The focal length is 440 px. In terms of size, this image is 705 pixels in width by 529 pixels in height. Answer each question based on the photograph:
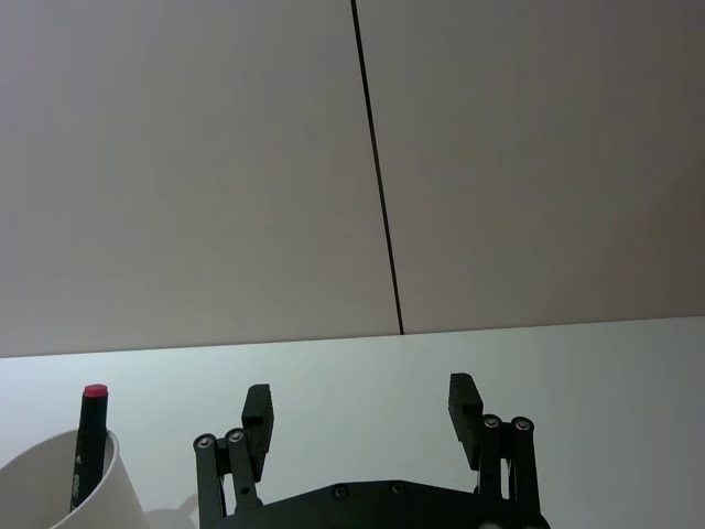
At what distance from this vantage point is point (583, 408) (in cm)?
41.1

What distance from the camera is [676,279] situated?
46.7 cm

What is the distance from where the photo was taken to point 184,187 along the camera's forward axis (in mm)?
495

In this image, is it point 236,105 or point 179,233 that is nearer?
point 236,105

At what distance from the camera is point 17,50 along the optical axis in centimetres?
44.4

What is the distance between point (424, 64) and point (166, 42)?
0.825 feet

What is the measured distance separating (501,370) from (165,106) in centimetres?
45.5

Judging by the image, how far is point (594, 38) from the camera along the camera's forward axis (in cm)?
37.0

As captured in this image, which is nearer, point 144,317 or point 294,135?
point 294,135

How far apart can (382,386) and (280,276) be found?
18.0 centimetres

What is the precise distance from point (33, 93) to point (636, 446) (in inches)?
27.10

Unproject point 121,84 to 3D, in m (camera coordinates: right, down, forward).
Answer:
(-0.237, -0.188, 0.447)

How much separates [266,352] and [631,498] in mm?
410

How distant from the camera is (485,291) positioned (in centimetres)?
50.7

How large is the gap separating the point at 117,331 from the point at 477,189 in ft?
1.719

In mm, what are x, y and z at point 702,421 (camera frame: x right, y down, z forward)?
(312, 139, 381)

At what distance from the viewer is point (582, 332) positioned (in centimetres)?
49.5

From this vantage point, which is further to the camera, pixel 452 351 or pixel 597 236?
pixel 452 351

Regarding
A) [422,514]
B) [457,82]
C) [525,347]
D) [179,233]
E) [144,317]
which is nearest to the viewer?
[422,514]

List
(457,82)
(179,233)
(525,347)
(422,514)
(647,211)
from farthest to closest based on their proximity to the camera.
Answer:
(179,233) → (525,347) → (647,211) → (457,82) → (422,514)

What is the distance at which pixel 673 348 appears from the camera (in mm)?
452

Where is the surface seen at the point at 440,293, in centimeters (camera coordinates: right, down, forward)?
(10.7, 3.4, 51.7)

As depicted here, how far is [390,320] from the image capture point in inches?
21.46
